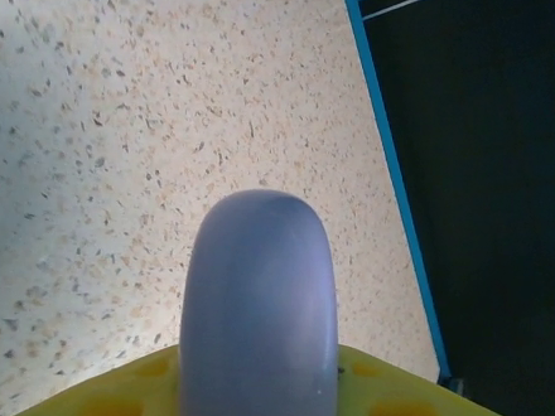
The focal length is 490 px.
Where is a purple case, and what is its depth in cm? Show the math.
Location: (257, 334)
Endpoints: (179, 342), (337, 342)
Apparent span = 337 - 179 = 158 px
True span ~ 1.9 cm
Depth = focal length * true span / apparent span = 490 * 1.9 / 158 = 5.9 cm
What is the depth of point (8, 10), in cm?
13.3
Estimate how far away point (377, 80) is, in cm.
46.2
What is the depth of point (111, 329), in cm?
14.3
